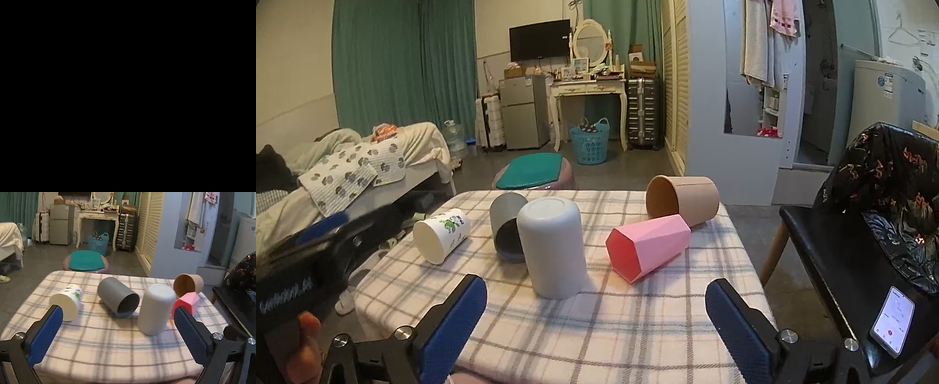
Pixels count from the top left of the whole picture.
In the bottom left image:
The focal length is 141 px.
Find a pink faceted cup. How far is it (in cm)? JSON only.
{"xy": [186, 301], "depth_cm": 30.8}
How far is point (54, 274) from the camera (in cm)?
49.2
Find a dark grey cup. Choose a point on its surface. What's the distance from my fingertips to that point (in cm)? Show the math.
Where the fingertips would meet: at (117, 304), depth ≈ 13.1 cm
Dark grey cup: at (118, 297), depth ≈ 31.3 cm
Ahead = object depth − fingertip depth = 31.3 − 13.1 = 18.2 cm
Right of the fingertips ≈ 0.2 cm
Down from the fingertips ≈ 3.3 cm
Distance = √(ahead² + right² + down²) = √(18.2² + 0.2² + 3.3²) = 18.5 cm
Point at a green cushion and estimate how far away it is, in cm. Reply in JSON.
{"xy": [86, 262], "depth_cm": 74.6}
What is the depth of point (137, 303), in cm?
34.3
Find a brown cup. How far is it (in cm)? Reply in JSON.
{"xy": [188, 283], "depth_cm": 46.6}
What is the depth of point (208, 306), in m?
0.387
